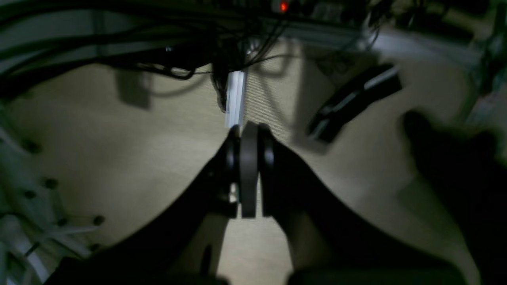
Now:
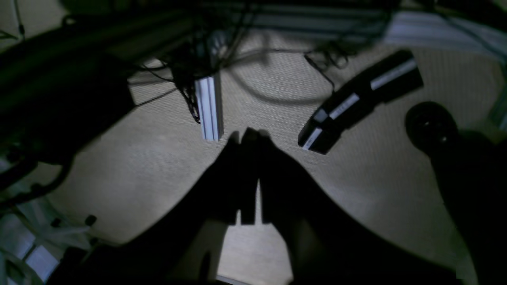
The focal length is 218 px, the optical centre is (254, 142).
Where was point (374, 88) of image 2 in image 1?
[366, 89]
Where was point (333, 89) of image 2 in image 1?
[336, 90]
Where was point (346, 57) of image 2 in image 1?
[347, 65]
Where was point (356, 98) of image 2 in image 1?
[353, 96]
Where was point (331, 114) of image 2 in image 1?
[333, 109]
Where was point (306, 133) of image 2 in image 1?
[313, 124]
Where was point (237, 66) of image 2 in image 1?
[263, 67]
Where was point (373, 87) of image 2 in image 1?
[366, 88]
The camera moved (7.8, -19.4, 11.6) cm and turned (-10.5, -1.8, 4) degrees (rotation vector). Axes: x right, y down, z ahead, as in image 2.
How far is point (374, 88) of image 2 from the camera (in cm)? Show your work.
Same point in image 1: (366, 89)
Lens distortion: small
With the camera's turn undone = (366, 89) rotated by (10.5, 1.8, -4) degrees = (377, 34)
Disparity in y = 34 − 88 = -54 px
Pixels from centre = 34 − 142 = -108 px
Depth = (focal length × move down − pixels from centre × move ahead) ÷ disparity = (218 × (-19.4) − (-108) × 11.6) ÷ (-54) = (-4229.2 − (-1252.8)) ÷ (-54) = -2976.4 ÷ (-54) = 55.1 cm
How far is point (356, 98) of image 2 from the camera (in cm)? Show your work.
Same point in image 1: (353, 96)
Lens distortion: small
With the camera's turn undone = (353, 96) rotated by (10.5, 1.8, -4) degrees = (363, 43)
Disparity in y = 43 − 98 = -55 px
Pixels from centre = 43 − 142 = -99 px
Depth = (focal length × move down − pixels from centre × move ahead) ÷ disparity = (218 × (-19.4) − (-99) × 11.6) ÷ (-55) = (-4229.2 − (-1148.4)) ÷ (-55) = -3080.8 ÷ (-55) = 56.0 cm
